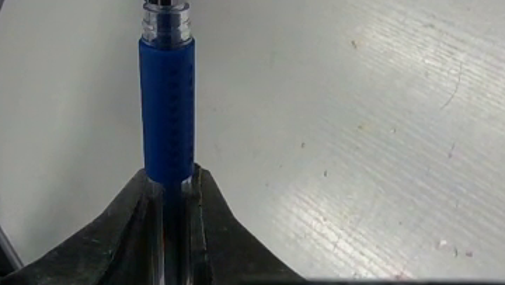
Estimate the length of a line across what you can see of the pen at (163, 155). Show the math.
True span ≈ 1.0 cm
Edge pixels: (145, 155), (192, 155)
Span in pixels = 192 − 145 = 47 px
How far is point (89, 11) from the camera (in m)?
0.584
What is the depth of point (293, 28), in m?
0.402
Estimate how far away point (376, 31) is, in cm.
35.7
